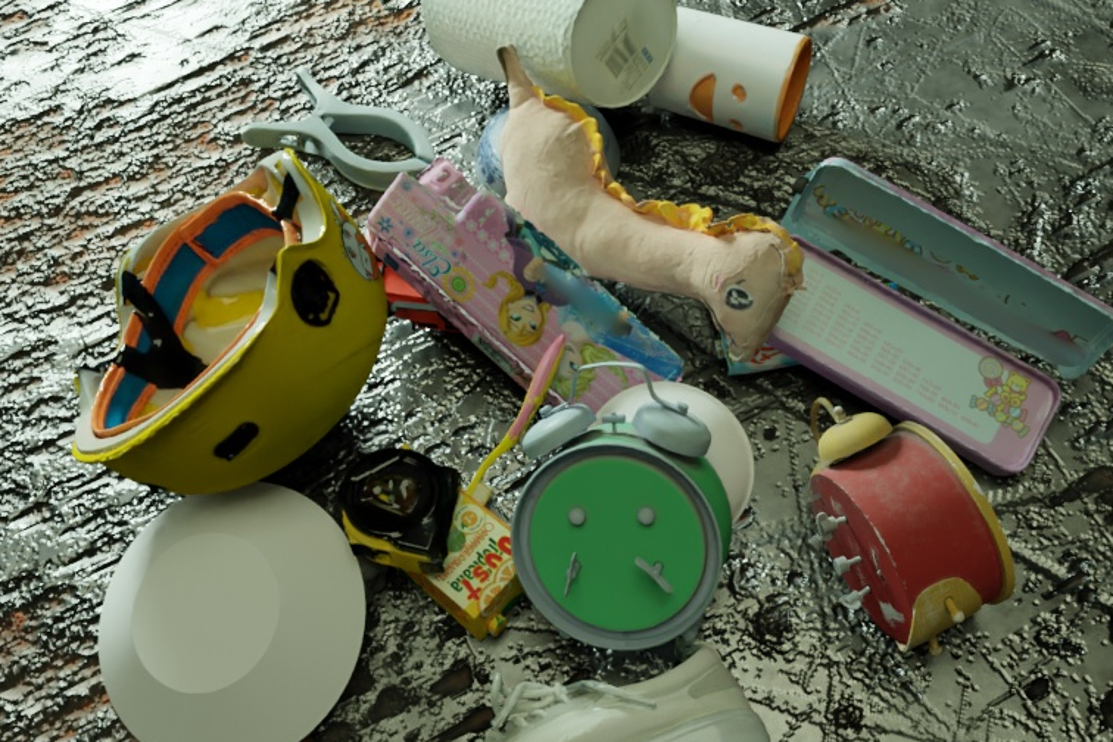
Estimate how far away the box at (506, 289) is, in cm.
88.9
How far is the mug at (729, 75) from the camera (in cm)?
103.5
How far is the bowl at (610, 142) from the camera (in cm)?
103.3
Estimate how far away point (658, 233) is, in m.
0.873
